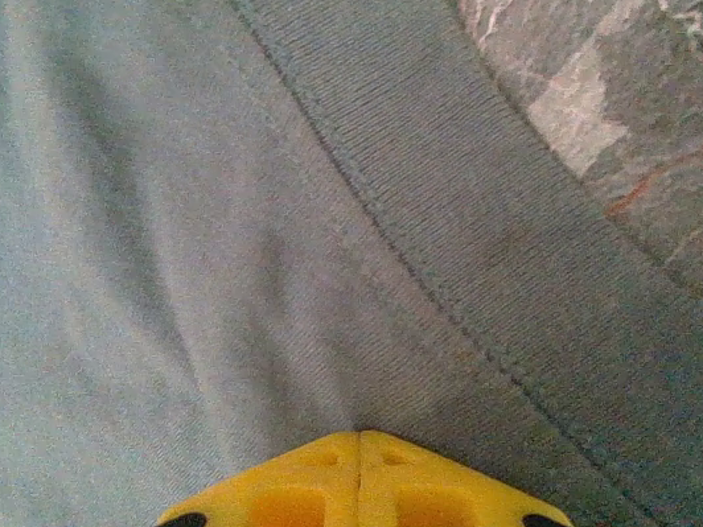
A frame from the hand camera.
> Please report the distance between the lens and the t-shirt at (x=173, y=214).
10 centimeters
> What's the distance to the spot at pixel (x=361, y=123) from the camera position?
8 centimeters
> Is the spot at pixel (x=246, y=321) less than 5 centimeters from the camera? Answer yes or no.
No
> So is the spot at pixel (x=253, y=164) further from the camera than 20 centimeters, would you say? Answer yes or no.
No
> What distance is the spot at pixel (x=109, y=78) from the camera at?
10 centimeters
